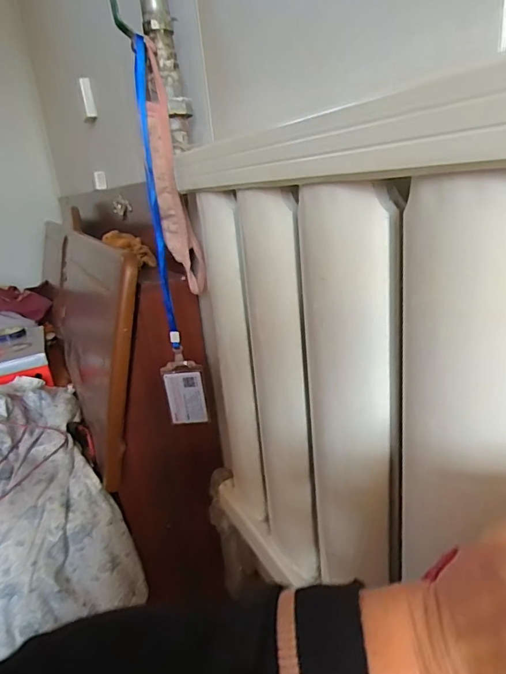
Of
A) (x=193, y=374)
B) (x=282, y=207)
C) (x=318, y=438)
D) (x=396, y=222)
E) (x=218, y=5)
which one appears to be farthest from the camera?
(x=193, y=374)

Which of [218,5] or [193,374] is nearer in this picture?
[218,5]

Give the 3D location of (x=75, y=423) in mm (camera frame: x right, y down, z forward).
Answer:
(-355, 172, 922)

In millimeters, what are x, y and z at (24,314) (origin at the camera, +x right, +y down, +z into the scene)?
(-833, -81, 1682)

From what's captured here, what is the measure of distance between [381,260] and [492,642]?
206 mm

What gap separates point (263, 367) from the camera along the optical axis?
1.617 ft

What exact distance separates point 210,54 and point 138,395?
0.488 meters

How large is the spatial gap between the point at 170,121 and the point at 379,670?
56.4cm

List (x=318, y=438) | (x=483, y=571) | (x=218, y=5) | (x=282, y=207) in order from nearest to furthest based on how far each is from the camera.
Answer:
(x=483, y=571)
(x=282, y=207)
(x=318, y=438)
(x=218, y=5)

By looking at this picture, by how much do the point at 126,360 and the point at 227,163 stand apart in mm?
384

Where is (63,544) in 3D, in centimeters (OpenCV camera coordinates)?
(-28.8, 31.6, 70.2)

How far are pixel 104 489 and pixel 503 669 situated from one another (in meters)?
0.689

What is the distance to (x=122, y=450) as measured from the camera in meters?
0.748

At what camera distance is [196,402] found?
0.694 metres

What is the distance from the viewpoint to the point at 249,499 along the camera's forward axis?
61.5 cm

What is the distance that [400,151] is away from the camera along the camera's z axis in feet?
0.826

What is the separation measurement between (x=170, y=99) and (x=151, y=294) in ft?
0.922

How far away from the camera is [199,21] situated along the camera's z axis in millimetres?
536

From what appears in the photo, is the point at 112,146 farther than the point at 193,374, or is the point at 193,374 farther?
the point at 112,146

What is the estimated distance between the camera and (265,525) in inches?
23.30

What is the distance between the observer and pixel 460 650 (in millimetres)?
177

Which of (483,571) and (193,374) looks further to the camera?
(193,374)

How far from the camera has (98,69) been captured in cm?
111.2
